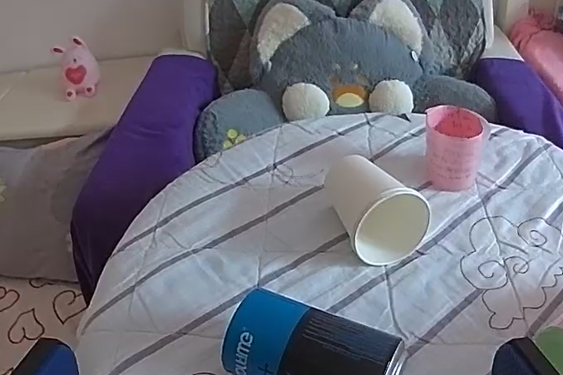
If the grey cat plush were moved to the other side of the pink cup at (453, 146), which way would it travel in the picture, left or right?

Right

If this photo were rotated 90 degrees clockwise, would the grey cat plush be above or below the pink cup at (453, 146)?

Above

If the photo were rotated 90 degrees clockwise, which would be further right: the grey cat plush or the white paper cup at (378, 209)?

The grey cat plush

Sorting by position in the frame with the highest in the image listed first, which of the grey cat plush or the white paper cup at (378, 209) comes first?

The grey cat plush

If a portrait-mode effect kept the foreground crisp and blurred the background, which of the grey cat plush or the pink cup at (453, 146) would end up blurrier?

The grey cat plush

